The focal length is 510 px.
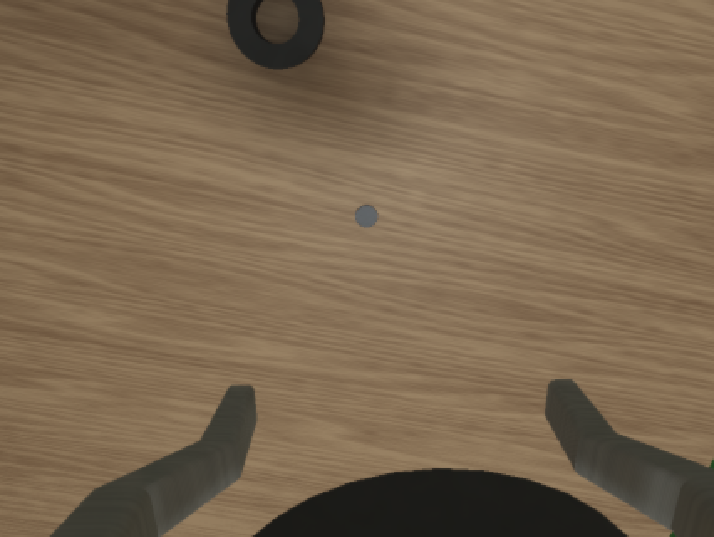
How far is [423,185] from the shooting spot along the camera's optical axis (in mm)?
400

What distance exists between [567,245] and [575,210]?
0.099 feet

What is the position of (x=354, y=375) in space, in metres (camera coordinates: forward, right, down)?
(0.468, -0.002, 0.096)

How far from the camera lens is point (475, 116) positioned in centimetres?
38.0

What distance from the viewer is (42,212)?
0.41 meters

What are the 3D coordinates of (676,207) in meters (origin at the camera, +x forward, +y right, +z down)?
(0.406, 0.256, -0.049)

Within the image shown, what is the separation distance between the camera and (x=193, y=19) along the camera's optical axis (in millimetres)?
356

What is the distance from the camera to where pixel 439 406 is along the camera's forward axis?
0.48 meters

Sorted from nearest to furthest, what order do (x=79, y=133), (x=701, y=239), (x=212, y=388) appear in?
1. (x=79, y=133)
2. (x=701, y=239)
3. (x=212, y=388)

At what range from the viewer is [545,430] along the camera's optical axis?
1.610ft

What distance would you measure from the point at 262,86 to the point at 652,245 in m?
0.34

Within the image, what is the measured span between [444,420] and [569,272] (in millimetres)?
179

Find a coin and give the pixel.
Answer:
(366, 215)

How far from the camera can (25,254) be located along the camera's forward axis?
42.5 centimetres

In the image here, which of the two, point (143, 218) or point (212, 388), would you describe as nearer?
point (143, 218)

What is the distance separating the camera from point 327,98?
37.6 cm

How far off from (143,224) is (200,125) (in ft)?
0.31
